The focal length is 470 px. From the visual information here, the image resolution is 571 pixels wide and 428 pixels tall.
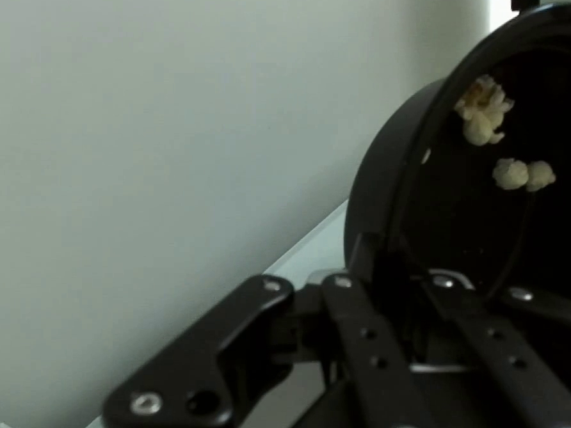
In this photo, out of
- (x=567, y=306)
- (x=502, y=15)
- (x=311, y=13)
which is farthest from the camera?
(x=502, y=15)

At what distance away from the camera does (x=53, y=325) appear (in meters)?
0.214

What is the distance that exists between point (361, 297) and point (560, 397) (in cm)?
4.9

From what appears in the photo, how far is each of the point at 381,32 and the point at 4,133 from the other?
225 millimetres

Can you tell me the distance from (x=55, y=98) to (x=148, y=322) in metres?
0.120

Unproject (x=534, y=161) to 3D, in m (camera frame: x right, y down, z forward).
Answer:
(0.124, -0.026, 0.232)

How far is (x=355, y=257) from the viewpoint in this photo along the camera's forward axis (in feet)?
0.479

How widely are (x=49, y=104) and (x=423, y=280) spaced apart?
0.513ft

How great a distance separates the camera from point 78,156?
0.656ft

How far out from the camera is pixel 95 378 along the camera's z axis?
23.4 centimetres

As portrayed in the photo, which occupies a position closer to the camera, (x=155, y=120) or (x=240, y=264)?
(x=155, y=120)

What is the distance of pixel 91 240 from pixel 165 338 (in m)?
0.074

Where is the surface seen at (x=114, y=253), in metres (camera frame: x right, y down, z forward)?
(-0.081, 0.019, 0.224)

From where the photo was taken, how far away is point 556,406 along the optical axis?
7.4cm

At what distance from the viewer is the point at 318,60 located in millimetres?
273

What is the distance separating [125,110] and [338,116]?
0.139 meters

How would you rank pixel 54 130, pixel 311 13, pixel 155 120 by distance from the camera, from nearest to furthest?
pixel 54 130
pixel 155 120
pixel 311 13

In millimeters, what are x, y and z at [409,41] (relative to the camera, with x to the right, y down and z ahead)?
(85, -119, 322)

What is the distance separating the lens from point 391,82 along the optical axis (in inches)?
12.70

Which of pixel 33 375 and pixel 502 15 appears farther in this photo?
pixel 502 15

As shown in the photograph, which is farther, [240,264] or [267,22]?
[240,264]

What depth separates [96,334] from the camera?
0.750 ft

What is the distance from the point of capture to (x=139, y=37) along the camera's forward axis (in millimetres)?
202
